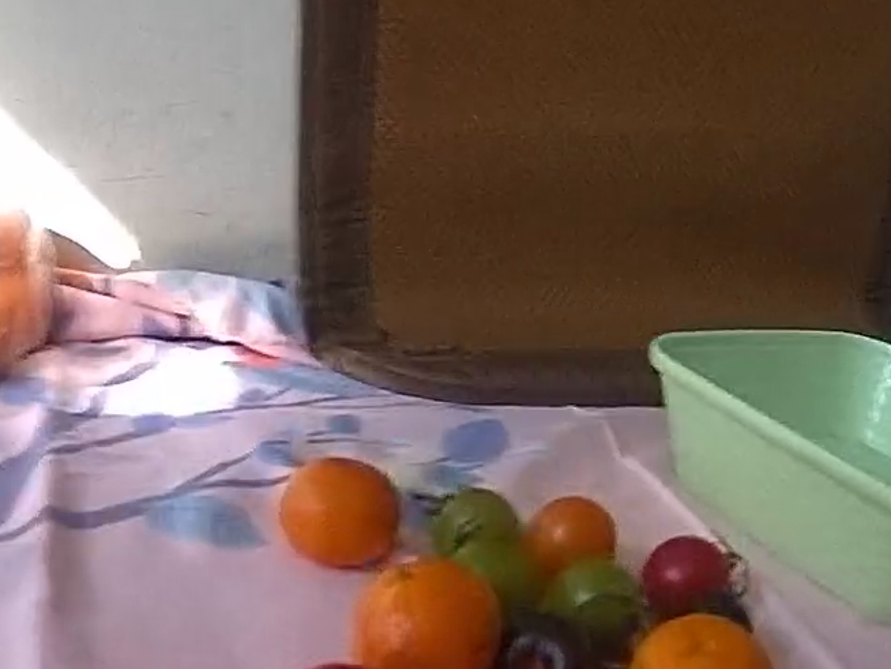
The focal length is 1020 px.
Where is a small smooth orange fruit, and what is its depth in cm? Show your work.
Pixel: (335, 503)
Opposite edges: (278, 512), (399, 512)
Apparent span = 399 - 278 = 121 px
Physical span ~ 3.7 cm
Depth = focal length * physical span / apparent span = 1020 * 3.7 / 121 = 31.2 cm
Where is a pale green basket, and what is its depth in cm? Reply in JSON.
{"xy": [842, 472], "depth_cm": 31.1}
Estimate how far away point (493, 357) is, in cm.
48.7
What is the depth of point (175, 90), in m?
0.455
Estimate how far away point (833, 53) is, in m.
0.509
